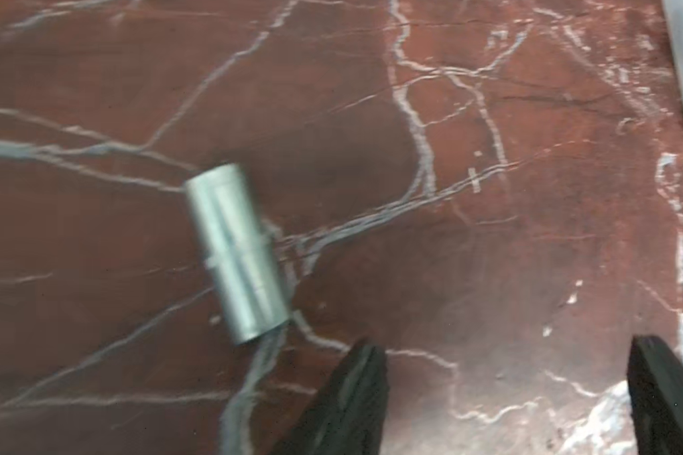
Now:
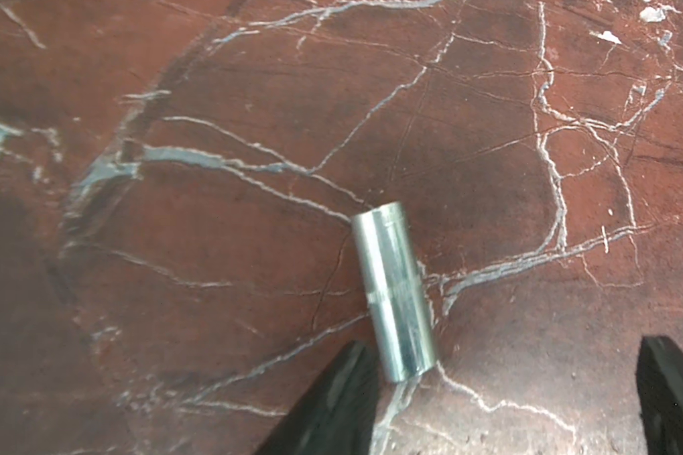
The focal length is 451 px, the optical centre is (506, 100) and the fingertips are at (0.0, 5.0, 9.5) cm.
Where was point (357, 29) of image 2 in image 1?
[184, 1]
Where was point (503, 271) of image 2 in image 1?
[367, 223]
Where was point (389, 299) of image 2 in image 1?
[230, 261]
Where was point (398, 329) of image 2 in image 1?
[244, 290]
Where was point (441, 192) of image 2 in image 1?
[293, 154]
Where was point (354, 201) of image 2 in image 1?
[193, 173]
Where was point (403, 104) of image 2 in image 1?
[243, 71]
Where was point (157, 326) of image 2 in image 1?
out of view
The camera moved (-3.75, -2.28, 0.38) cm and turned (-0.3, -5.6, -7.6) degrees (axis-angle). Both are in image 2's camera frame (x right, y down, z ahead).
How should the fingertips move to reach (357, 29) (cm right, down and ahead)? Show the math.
In image 1: (184, 1)
Lens distortion: small
Corrected for the turn = (184, 1) rotated by (0.3, 5.6, 7.6) degrees = (261, -32)
Parallax in x = 261 − 357 = -96 px
Pixels from centre = 261 − 506 = -245 px
Depth = (focal length × move right − pixels from centre × move ahead) ÷ parallax = (451 × (-3.75) − (-245) × 0.38) ÷ (-96) = (-1691.25 − (-93.1)) ÷ (-96) = -1598.15 ÷ (-96) = 16.6 cm
Right of the camera = (x − centre x) × depth ÷ focal length = (357 − 506) × 16.6 ÷ 451 = -5.5 cm
Down from the camera = (y − centre y) × depth ÷ focal length = (29 − 100) × 16.6 ÷ 451 = -2.6 cm
From the fingertips = (right, down, depth) − fingertips = (-5.5, -2.6, 16.6) − (0.0, 5.0, 9.5) = (-5.5, -7.6, 7.1) cm
Between the fingers? no
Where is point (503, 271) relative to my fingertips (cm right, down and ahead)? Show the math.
In image 1: (367, 223)
Lens distortion: small
Corrected for the turn = (367, 223) rotated by (0.3, 5.6, 7.6) degrees = (400, 201)
Parallax in x = 400 − 503 = -103 px
Pixels from centre = 400 − 506 = -106 px
Depth = (focal length × move right − pixels from centre × move ahead) ÷ parallax = (451 × (-3.75) − (-106) × 0.38) ÷ (-103) = (-1691.25 − (-40.28)) ÷ (-103) = -1650.97 ÷ (-103) = 16.0 cm
Right of the camera ≈ -0.1 cm
Down from the camera ≈ 5.7 cm
From the fingertips = (right, down, depth) − fingertips = (-0.1, 5.7, 16.0) − (0.0, 5.0, 9.5) = (-0.1, 0.7, 6.5) cm
Between the fingers? no
